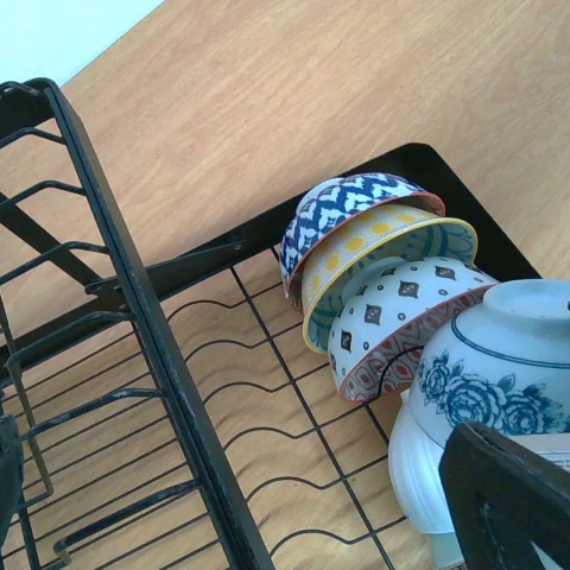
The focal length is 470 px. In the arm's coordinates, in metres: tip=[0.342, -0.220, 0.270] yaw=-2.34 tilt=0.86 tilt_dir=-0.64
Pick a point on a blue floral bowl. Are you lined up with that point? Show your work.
Blue floral bowl: at (514, 365)
Going straight down, the gripper lands at: (286, 469)
Error right in the picture ~ 0.100 m
Error up in the picture ~ 0.037 m
Picture right, in the arm's axes = (cos(yaw), sin(yaw)) = (cos(-2.34), sin(-2.34)) = (-0.696, -0.718)
Picture up, in the arm's axes = (-sin(yaw), cos(yaw)) = (0.718, -0.696)
Move = error right * picture right + error up * picture up = 0.100 * (-0.696, -0.718) + 0.037 * (0.718, -0.696) = (-0.043, -0.098) m
Target = tip + move = (0.342, -0.220) + (-0.043, -0.098) = (0.299, -0.318) m
Length of the move = sqrt((-0.043)**2 + (-0.098)**2) = 0.107 m
Lined up (within 0.02 m)? 0.107 >= 0.02, so no
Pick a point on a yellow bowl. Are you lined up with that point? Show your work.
Yellow bowl: at (391, 230)
Going straight down, the gripper lands at: (286, 469)
Error right in the picture ~ 0.067 m
Error up in the picture ~ 0.119 m
Picture right, in the arm's axes = (cos(yaw), sin(yaw)) = (cos(-2.34), sin(-2.34)) = (-0.696, -0.718)
Picture up, in the arm's axes = (-sin(yaw), cos(yaw)) = (0.718, -0.696)
Move = error right * picture right + error up * picture up = 0.067 * (-0.696, -0.718) + 0.119 * (0.718, -0.696) = (0.039, -0.131) m
Target = tip + move = (0.342, -0.220) + (0.039, -0.131) = (0.381, -0.351) m
Length of the move = sqrt(0.039**2 + (-0.131)**2) = 0.137 m
Lined up (within 0.02 m)? 0.137 >= 0.02, so no
